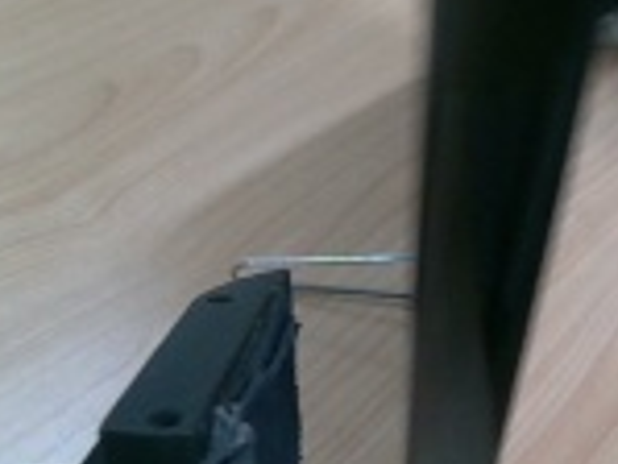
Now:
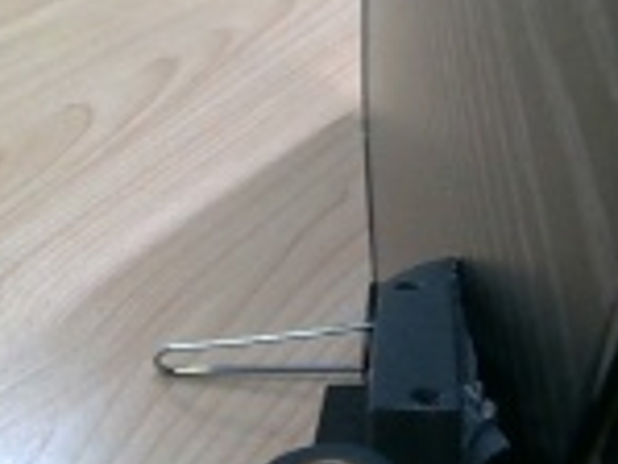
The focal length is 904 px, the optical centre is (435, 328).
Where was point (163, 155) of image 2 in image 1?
[260, 98]
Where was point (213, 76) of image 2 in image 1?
[310, 27]
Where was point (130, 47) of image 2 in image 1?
out of view
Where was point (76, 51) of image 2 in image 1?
out of view
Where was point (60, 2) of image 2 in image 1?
out of view
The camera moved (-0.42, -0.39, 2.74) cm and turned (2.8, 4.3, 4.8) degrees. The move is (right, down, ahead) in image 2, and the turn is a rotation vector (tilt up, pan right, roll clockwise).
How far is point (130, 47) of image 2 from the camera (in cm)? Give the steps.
Same point in image 1: out of view, so can't triangulate
Depth by eye ≈ 37.3 cm
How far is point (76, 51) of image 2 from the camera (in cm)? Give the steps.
Same point in image 1: out of view, so can't triangulate
Depth by eye ≈ 35.8 cm
